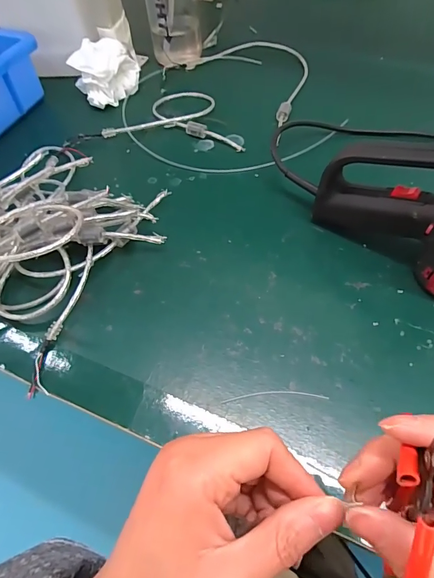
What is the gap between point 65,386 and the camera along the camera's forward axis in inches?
12.40

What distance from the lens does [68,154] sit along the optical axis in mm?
458

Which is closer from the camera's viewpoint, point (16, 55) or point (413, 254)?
point (413, 254)

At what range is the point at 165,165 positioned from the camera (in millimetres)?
460

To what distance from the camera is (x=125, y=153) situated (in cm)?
47.4

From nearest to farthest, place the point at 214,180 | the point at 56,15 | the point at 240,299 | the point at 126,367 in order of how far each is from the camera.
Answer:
the point at 126,367 < the point at 240,299 < the point at 214,180 < the point at 56,15

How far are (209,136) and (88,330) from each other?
0.293 metres

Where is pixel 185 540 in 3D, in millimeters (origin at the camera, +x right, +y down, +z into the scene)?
(-12, 96, 142)

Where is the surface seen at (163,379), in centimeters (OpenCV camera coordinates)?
(-4.5, 7.7, 31.6)

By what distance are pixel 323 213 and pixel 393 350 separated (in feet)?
0.492

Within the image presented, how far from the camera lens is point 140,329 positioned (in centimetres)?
34.2

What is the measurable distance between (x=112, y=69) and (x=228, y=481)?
534 millimetres

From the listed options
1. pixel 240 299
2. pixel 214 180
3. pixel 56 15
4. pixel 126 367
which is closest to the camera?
pixel 126 367

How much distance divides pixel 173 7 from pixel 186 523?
635mm

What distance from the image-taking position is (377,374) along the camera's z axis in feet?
1.024

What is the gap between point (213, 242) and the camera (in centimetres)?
39.2

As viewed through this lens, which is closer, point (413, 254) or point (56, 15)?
point (413, 254)

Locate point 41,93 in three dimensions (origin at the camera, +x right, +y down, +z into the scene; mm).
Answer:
(-252, -280, 534)

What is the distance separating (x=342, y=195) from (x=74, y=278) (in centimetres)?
27.0

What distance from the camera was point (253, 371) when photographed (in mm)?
318

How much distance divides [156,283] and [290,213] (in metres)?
0.165

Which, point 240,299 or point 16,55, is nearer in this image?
point 240,299

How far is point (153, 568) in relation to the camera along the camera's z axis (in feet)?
0.463
